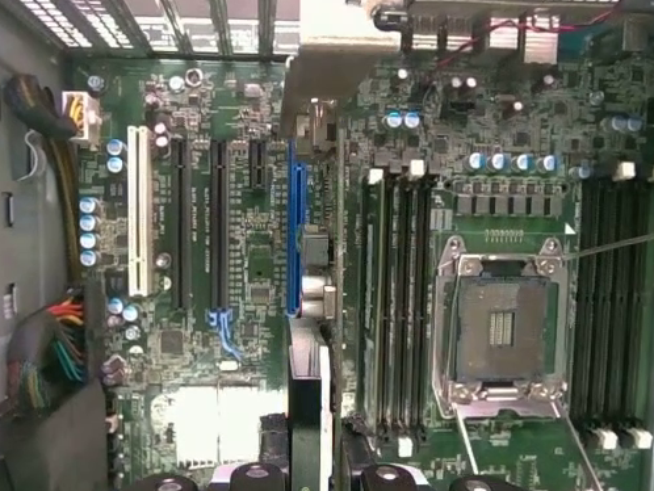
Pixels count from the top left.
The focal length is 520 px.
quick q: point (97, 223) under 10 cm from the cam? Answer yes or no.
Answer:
no
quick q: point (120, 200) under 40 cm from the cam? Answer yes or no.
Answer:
yes
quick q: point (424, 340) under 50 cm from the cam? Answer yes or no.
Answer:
yes
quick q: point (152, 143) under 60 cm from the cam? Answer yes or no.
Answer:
yes
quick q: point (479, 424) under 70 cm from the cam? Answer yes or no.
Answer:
yes
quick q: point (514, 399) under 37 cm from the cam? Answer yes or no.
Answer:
yes
